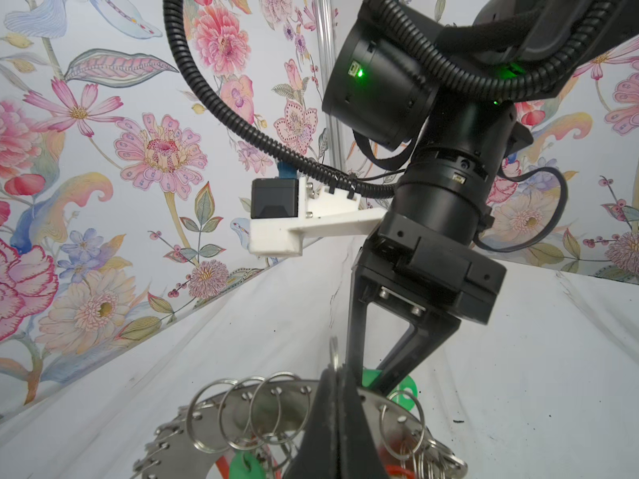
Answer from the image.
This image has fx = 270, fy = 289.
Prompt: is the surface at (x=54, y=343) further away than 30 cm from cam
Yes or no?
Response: yes

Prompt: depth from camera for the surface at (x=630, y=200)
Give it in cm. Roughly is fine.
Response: Maybe 46 cm.

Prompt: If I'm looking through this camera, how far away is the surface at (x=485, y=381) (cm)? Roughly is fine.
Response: It's about 33 cm away.

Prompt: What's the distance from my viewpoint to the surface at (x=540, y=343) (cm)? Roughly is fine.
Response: Its depth is about 36 cm.

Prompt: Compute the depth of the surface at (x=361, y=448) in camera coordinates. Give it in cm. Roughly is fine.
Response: It's 6 cm away.

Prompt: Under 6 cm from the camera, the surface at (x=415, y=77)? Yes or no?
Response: no

